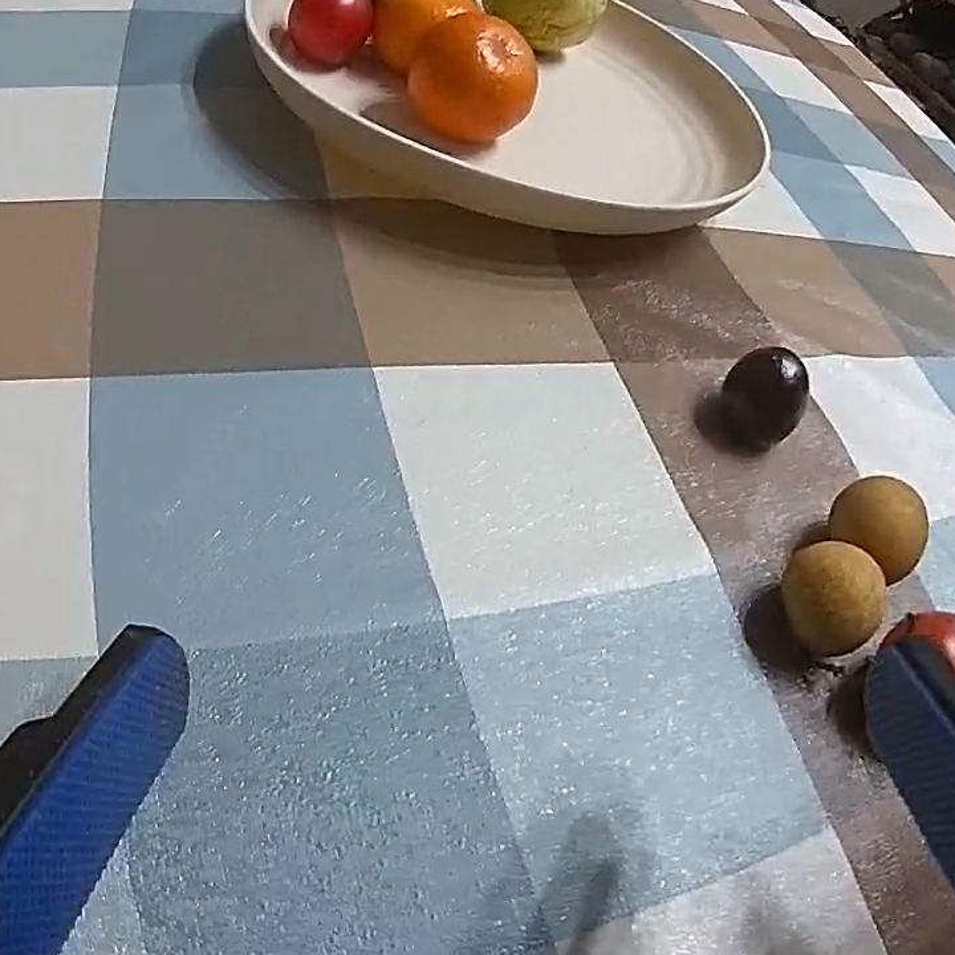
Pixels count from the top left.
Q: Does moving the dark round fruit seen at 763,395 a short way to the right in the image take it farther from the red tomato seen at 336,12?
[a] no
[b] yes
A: [b] yes
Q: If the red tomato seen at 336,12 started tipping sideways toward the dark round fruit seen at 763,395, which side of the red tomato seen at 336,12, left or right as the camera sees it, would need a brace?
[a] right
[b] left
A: [a] right
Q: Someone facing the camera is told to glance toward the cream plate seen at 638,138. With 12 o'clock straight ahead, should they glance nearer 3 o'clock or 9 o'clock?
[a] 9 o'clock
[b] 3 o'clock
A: [a] 9 o'clock
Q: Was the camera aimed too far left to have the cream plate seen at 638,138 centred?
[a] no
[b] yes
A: [b] yes
